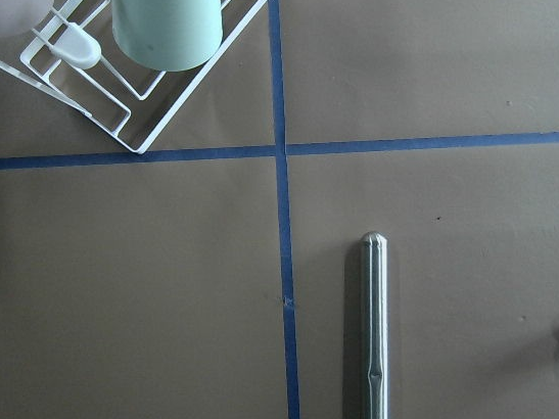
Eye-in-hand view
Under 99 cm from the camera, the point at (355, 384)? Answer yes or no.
yes
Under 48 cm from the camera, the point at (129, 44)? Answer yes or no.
yes
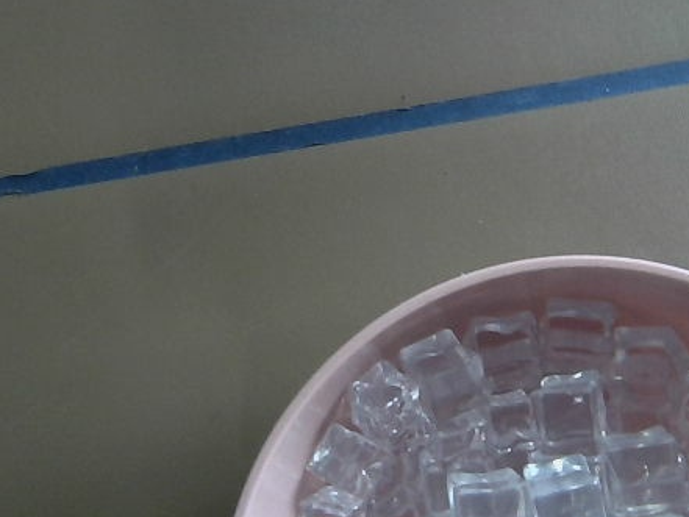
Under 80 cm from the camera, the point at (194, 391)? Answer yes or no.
yes
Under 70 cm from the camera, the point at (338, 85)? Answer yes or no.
yes
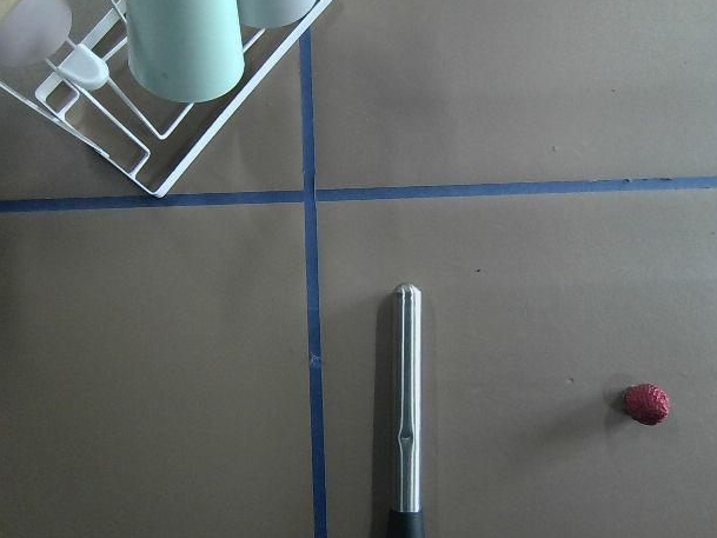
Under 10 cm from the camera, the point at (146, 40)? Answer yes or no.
no
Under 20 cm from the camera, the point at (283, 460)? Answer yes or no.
no
